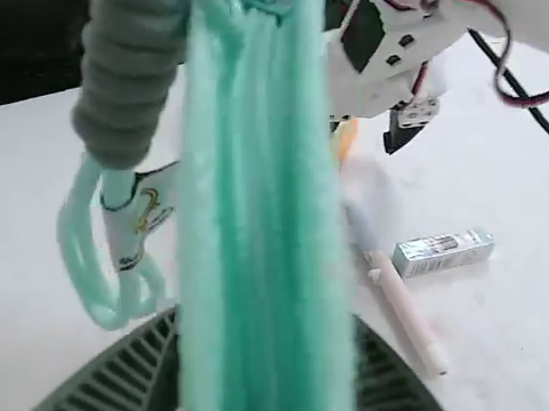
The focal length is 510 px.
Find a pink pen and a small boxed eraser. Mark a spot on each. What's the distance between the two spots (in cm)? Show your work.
Pink pen: at (401, 314), depth ≈ 28.6 cm
Small boxed eraser: at (442, 254), depth ≈ 30.6 cm
Difference in the image plane ≈ 4.4 cm
Depth difference = 30.6 - 28.6 = 2.0 cm
Distance = sqrt(difference in the image plane^2 + depth difference^2) = sqrt(4.4^2 + 2.0^2) = 4.8 cm
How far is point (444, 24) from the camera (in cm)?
24.5
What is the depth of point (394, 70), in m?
0.273
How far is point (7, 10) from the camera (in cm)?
60.3
